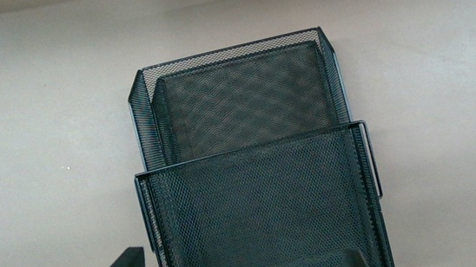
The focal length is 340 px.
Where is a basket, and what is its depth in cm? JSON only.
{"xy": [252, 225], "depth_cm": 48.9}
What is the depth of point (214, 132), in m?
0.510
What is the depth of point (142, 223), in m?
0.510
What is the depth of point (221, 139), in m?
0.510
